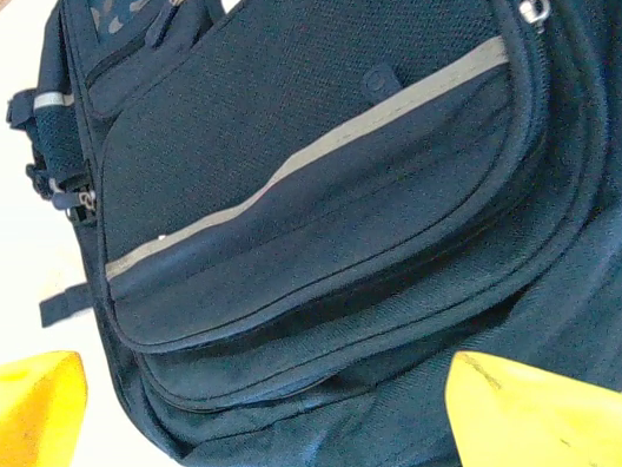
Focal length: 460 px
**Going sideways, which direction moves the gripper away from the strap seen at <75, 298>: right or left?**
right

**Moving the strap seen at <75, 298> horizontally to reach the bag seen at <352, 178>: right or left?**
right

**Using the strap seen at <75, 298> as the origin, is the bag seen at <352, 178> up or down along the image's vertical axis?**
up

